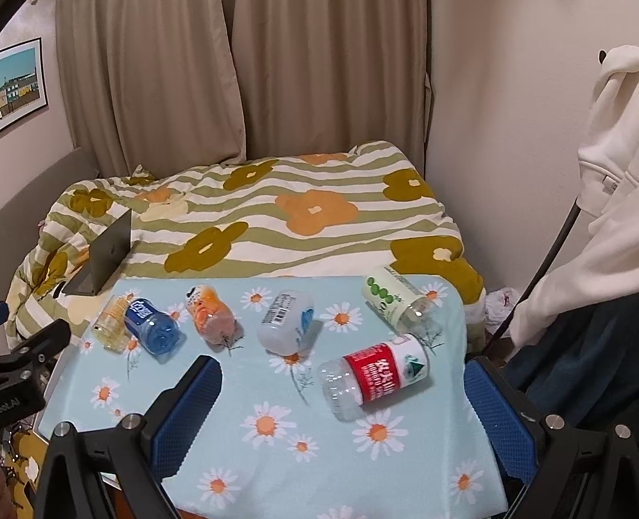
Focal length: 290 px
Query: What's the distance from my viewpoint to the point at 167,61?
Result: Roughly 111.9 cm from the viewpoint.
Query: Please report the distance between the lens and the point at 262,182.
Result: Roughly 115.3 cm.
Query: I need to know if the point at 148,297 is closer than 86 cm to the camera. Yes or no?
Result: yes
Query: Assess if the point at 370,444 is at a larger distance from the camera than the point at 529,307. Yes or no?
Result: yes
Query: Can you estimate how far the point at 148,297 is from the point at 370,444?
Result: About 47.0 cm apart.
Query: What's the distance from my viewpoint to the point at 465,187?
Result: The camera is 103.5 cm from the point at 465,187.
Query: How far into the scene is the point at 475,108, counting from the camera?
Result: Approximately 84.8 cm.
